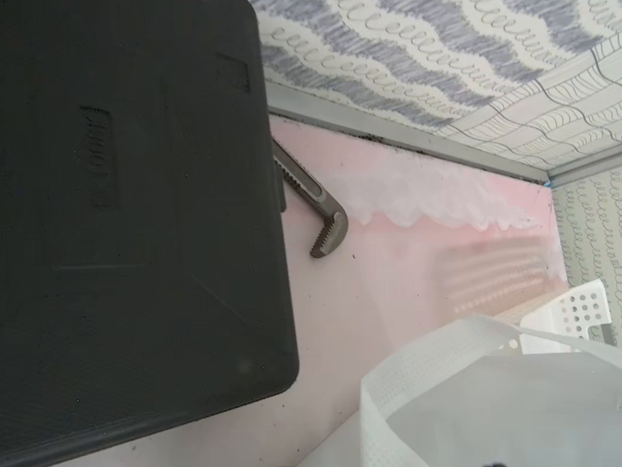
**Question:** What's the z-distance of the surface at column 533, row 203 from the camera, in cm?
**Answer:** 61 cm

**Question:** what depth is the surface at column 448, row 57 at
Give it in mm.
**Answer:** 347 mm

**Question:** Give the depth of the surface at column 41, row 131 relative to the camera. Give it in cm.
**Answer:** 19 cm

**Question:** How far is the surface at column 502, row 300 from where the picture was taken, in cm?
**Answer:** 49 cm

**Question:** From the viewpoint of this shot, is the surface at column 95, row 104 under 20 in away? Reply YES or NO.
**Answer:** YES

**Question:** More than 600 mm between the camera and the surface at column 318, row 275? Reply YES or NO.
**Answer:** NO

